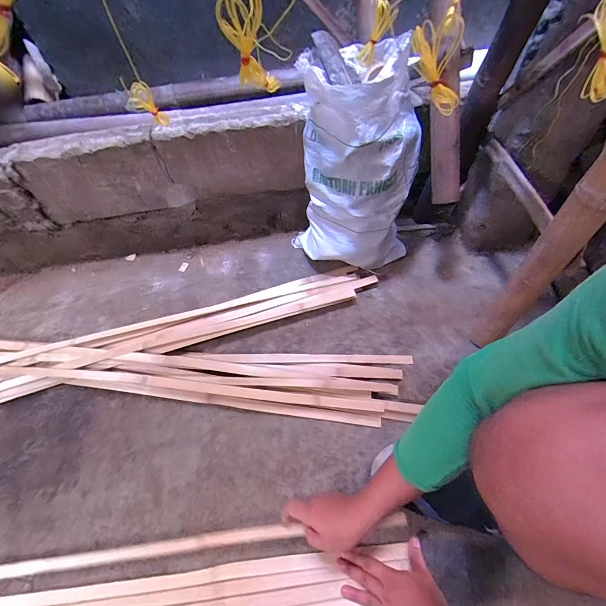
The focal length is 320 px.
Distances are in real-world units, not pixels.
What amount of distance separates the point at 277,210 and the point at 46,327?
2.365ft

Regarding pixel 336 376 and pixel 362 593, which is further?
pixel 336 376

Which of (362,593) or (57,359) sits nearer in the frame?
(362,593)

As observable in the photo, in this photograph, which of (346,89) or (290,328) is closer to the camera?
(346,89)

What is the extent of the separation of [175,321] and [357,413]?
0.498 meters

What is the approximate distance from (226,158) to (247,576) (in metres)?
0.872

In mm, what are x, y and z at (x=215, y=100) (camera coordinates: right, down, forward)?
(-245, -566, 886)

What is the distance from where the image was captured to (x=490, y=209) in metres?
0.831

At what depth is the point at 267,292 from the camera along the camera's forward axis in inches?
33.81

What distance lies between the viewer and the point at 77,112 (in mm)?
836

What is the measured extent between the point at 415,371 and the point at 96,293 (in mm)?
898

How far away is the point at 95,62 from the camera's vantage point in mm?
894

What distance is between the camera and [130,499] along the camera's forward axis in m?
0.632

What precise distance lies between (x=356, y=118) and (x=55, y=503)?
94.9 centimetres

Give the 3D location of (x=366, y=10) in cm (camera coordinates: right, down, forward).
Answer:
(18.5, -85.8, 92.9)

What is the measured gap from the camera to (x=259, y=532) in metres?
0.541

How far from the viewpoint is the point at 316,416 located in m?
0.685

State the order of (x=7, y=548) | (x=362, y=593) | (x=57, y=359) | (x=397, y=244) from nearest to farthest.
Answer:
1. (x=362, y=593)
2. (x=7, y=548)
3. (x=57, y=359)
4. (x=397, y=244)

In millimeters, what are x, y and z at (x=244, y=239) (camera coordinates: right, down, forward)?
(-182, -199, 993)

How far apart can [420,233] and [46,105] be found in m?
1.079

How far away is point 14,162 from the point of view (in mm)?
719

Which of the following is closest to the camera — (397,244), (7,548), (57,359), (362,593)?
(362,593)

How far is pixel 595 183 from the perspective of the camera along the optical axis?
1.389ft
